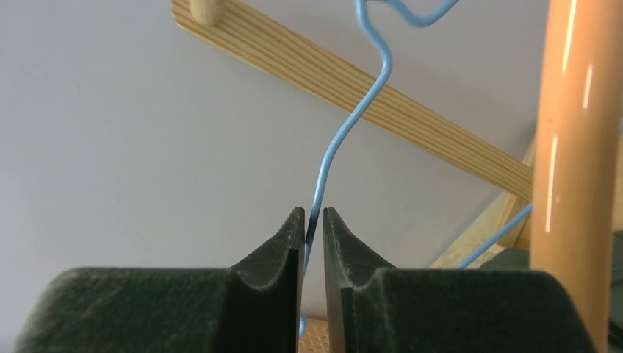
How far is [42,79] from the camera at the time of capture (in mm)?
335

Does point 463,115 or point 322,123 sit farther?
point 463,115

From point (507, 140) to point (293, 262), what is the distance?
53.8 centimetres

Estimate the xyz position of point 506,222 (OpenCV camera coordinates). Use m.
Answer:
(0.309, 0.066, 0.517)

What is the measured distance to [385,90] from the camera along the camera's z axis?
36.3 centimetres

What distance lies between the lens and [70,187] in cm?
42.1

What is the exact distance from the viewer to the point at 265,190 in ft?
1.603

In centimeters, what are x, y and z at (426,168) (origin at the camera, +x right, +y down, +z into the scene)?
(17.9, -2.1, 52.3)

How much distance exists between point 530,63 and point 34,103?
0.630 m

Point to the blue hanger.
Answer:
[345, 125]

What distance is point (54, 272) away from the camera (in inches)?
20.17

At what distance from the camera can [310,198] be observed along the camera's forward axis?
20.24 inches

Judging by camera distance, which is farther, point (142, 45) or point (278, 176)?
point (278, 176)

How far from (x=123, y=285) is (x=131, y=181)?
0.463 metres

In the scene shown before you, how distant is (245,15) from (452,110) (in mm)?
317

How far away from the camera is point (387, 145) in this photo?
18.88 inches

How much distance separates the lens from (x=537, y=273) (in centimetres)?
3.5

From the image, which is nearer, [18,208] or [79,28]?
[79,28]
